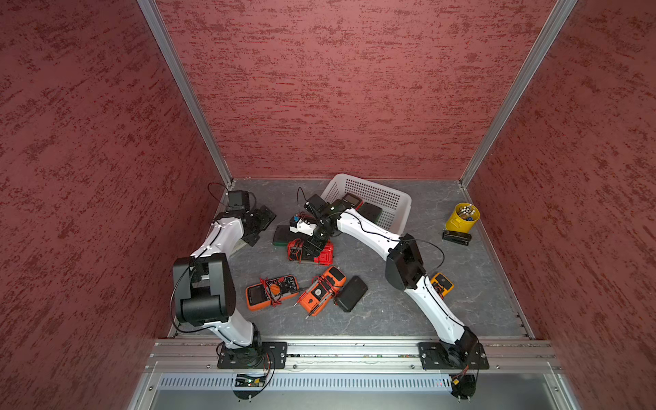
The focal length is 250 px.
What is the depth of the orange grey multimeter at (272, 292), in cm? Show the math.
Endpoints: (246, 299), (298, 285)
Real span ≈ 17.7 cm
Apparent span = sqrt((298 - 246)^2 + (299 - 285)^2) = 54 px
Distance from the camera = focal length * real span / apparent span = 250 * 17.7 / 54 = 81.9 cm
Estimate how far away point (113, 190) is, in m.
0.625
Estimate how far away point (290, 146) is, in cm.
111.6
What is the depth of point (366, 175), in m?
1.256
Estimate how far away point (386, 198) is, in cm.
108.6
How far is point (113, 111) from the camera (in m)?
0.624
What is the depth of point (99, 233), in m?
0.588
